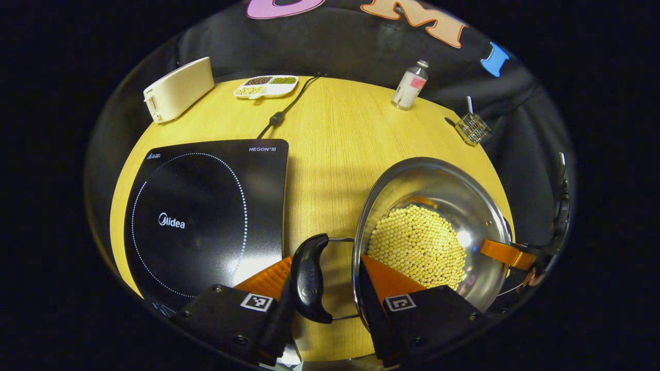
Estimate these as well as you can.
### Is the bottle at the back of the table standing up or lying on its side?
Standing up

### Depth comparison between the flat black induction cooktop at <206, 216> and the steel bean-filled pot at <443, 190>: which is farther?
the steel bean-filled pot

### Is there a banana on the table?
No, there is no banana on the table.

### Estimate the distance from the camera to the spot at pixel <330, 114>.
300 millimeters

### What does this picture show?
A wide-angle view from a gripper shows a wooden table with a black Midea cooktop, a metal pot holding small round yellowish pieces, and a few smaller items toward the back.

